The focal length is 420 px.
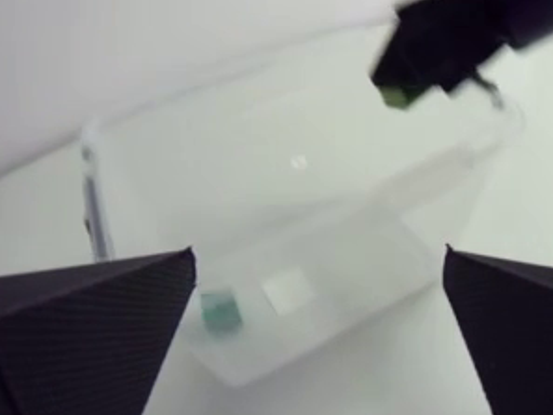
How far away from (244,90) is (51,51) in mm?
315

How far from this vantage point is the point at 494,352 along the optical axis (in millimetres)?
79

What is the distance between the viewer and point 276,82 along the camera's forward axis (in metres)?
0.66

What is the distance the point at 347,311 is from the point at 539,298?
0.31 m

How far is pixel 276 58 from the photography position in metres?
0.73

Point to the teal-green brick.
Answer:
(222, 311)

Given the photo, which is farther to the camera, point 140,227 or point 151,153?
point 151,153

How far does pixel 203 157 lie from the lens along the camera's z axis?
0.55 m

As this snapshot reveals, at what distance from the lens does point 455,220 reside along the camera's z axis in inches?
12.32

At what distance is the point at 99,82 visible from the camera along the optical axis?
599mm

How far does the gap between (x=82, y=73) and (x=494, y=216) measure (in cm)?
59.6

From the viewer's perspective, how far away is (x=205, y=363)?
345mm

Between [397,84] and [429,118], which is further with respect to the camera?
[429,118]

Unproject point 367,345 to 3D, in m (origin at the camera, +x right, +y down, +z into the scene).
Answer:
(0.074, 0.118, 0.338)

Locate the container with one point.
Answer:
(475, 174)

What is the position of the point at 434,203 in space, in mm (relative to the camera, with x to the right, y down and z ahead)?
(109, -1, 278)

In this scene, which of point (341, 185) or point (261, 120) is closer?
point (341, 185)

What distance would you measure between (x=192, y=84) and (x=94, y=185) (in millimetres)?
468

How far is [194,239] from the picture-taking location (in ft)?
1.47
